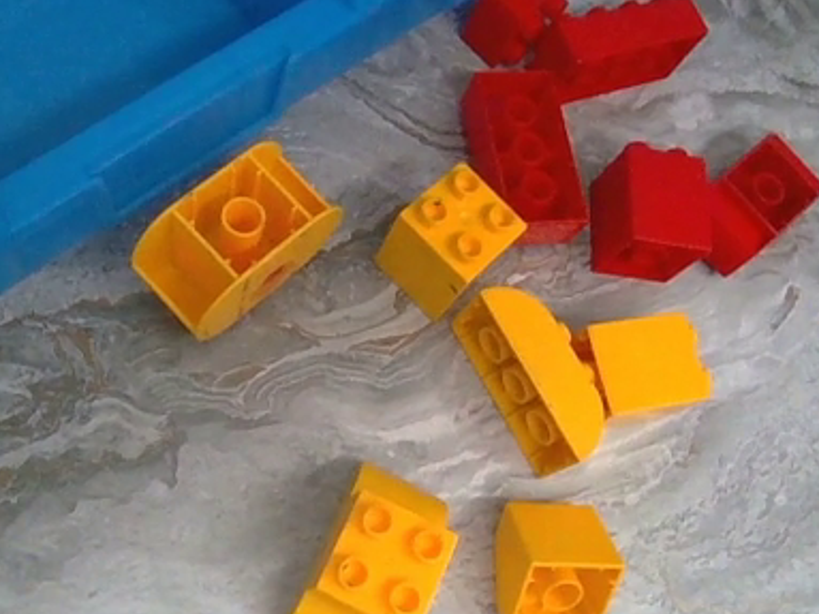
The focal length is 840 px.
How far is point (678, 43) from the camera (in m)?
0.330
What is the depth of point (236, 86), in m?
0.255
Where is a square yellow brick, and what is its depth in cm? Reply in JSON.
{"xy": [458, 229], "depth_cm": 27.3}
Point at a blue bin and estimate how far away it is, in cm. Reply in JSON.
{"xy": [54, 28], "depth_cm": 30.3}
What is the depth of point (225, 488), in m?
0.272
